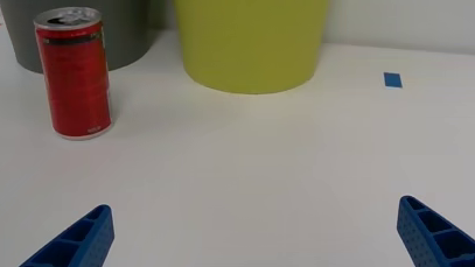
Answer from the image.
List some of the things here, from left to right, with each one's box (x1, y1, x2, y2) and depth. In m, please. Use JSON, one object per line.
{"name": "red soda can", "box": [34, 7, 112, 140], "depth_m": 0.359}
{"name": "blue tape", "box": [384, 72, 403, 89], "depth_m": 0.536}

